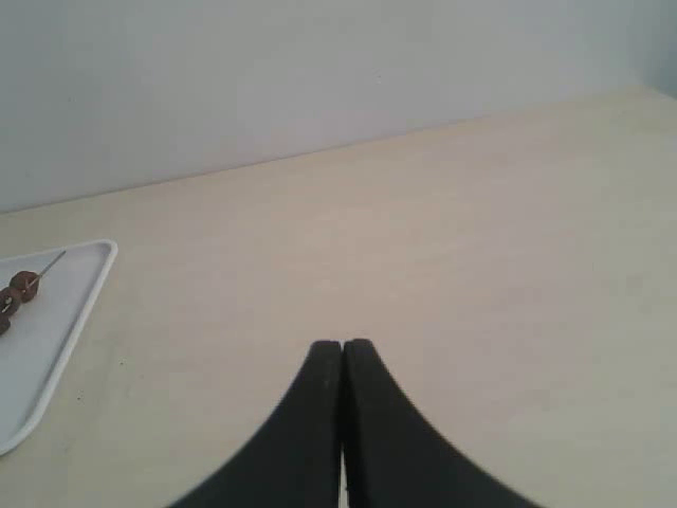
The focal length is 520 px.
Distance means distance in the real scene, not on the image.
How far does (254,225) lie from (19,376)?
0.772 feet

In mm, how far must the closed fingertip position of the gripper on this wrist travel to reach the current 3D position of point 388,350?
247

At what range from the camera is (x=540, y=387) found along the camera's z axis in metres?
0.32

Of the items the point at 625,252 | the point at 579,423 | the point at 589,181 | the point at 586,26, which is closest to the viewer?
the point at 579,423

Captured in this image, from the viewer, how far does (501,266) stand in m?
0.41

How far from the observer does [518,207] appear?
0.48 m

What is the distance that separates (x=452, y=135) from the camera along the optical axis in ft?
2.05

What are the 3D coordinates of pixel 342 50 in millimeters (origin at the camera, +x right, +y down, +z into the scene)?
(6, -204, 584)

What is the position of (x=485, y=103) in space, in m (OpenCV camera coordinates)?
(0.182, -0.160, 0.643)

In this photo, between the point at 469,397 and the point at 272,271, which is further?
the point at 272,271

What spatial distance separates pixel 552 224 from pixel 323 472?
423 millimetres

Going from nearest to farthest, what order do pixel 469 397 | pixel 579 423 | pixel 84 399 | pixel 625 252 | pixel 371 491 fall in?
pixel 371 491 < pixel 579 423 < pixel 469 397 < pixel 84 399 < pixel 625 252

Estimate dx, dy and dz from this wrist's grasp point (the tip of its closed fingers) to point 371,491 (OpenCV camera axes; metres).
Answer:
(0.003, -0.002, -0.056)

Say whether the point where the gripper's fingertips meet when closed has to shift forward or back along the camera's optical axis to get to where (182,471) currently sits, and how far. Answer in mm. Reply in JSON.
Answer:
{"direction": "forward", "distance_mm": 191}

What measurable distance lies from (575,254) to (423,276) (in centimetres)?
11.9

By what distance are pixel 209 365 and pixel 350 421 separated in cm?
30.5

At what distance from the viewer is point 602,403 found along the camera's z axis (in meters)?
0.30

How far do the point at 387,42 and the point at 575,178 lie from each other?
24.9cm

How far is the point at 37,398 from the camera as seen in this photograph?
379 millimetres

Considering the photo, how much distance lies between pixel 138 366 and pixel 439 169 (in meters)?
0.35

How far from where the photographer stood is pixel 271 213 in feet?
1.79

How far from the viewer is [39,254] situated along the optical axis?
548 millimetres

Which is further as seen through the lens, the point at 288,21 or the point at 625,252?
the point at 288,21

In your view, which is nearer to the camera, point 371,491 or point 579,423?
point 371,491

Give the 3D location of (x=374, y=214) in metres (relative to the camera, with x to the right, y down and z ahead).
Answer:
(0.038, -0.019, 0.510)

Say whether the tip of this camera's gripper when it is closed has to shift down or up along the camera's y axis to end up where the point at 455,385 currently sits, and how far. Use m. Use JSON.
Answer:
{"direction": "down", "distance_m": 0.061}

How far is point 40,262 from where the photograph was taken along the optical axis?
536 millimetres
